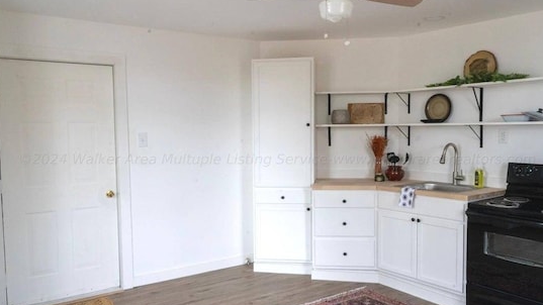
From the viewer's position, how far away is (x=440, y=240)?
3279 millimetres

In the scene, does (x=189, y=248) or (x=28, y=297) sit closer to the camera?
(x=28, y=297)

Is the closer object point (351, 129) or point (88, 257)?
point (88, 257)

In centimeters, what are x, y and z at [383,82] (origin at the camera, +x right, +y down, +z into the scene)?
(112, -70, 426)

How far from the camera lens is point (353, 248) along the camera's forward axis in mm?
3809

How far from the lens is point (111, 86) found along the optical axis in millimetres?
3665

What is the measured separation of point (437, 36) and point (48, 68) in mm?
3356

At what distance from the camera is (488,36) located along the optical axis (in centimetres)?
361

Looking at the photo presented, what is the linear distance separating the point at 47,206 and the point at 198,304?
1437 millimetres

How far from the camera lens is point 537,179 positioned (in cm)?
316

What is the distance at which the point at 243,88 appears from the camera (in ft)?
14.2

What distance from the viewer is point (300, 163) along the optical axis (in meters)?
3.99

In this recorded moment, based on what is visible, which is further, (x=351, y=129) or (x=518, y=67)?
(x=351, y=129)

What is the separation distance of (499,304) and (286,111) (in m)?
2.29

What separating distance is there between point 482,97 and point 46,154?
3.63 m

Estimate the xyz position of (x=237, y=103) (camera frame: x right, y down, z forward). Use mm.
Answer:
(-342, -489, 4295)

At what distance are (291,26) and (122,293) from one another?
2722mm

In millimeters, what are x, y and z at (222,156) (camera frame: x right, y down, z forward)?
(-480, 36, 4257)

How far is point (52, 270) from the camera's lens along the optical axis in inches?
136

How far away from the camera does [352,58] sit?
431 centimetres

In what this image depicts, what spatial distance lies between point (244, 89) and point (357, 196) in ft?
5.10
